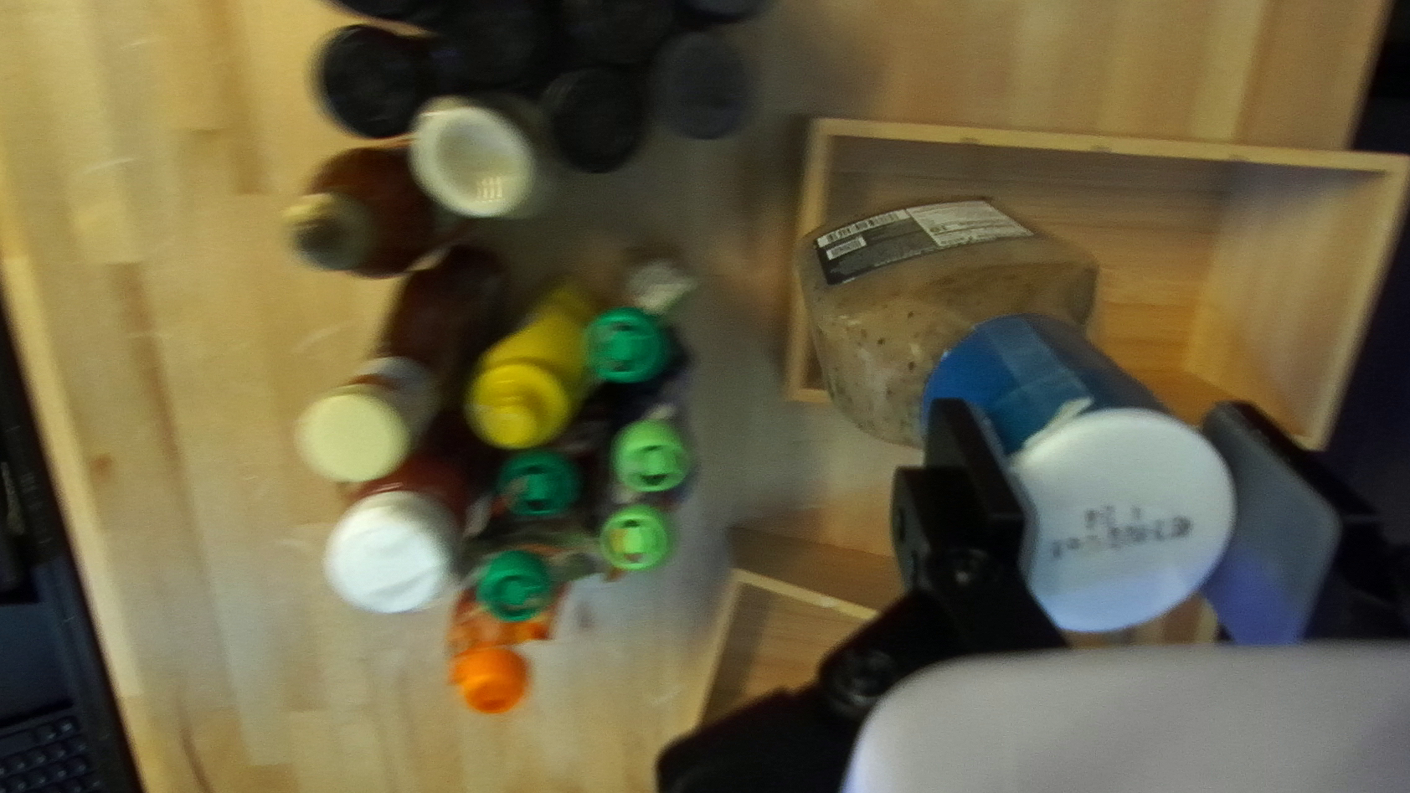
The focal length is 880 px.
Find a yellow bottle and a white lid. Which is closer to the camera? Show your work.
Yellow bottle: pixel (530, 381), depth: about 38.4 cm
White lid: pixel (1122, 476), depth: about 15.0 cm
Depths: 15.0 < 38.4
Closer to the camera: white lid
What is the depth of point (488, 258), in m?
0.470
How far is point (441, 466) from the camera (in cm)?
43.1
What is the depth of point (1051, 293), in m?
0.218
